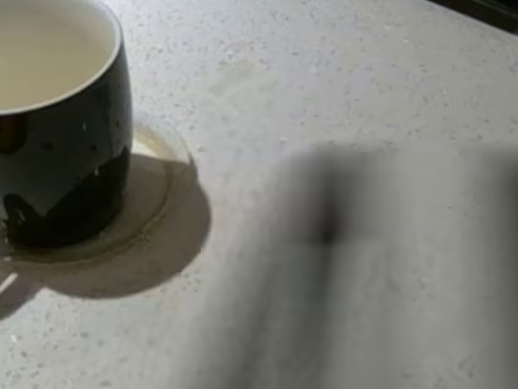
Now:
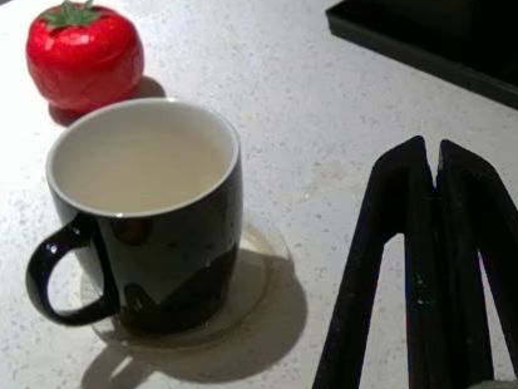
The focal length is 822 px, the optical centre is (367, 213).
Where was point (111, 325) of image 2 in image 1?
out of view
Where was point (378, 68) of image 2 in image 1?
out of view
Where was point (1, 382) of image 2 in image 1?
out of view
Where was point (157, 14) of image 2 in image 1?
out of view
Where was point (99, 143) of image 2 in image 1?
out of view
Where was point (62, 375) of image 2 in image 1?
out of view
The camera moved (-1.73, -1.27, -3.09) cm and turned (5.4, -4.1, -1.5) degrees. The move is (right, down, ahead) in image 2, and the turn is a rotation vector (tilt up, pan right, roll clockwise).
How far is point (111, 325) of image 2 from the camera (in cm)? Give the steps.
Match in image 1: out of view, so can't triangulate
Estimated depth ≈ 44.1 cm
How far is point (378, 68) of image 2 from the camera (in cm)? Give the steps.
Match in image 1: out of view, so can't triangulate
Estimated depth ≈ 64.3 cm
